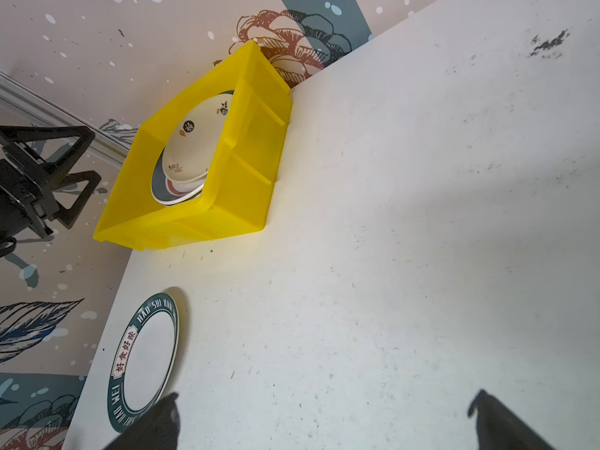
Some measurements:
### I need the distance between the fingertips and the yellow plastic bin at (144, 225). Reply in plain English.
Approximately 415 mm.

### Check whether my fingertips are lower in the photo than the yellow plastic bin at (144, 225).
Yes.

